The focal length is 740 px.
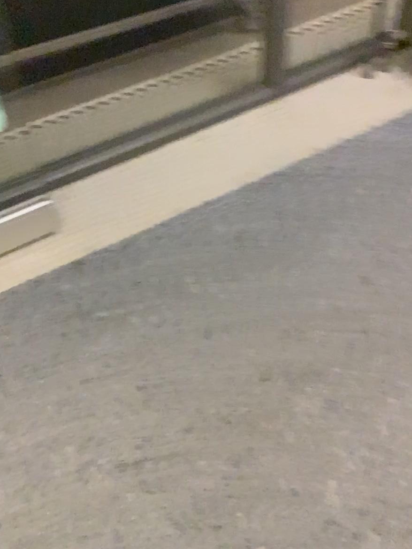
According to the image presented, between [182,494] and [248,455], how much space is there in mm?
146

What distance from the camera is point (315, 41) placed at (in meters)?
2.42

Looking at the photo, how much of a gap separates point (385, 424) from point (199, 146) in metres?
0.95

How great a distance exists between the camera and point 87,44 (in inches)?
94.6

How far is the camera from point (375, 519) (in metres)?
1.37

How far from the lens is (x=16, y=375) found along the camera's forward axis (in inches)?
62.5

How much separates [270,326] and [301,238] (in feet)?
0.91

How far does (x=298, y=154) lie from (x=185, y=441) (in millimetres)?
908

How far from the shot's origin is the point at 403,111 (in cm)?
215

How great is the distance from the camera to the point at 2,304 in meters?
1.71

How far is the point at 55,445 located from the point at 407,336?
77 cm

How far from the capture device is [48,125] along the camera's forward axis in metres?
2.19

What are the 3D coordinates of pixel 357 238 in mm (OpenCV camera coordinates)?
(371, -89, 1816)

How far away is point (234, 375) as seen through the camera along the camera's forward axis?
1578 mm

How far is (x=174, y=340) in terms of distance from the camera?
1.64 m

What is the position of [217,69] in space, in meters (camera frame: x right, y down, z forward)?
(0.04, -0.66, 2.35)

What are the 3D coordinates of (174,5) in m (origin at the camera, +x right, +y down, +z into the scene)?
(-0.10, -0.83, 2.24)
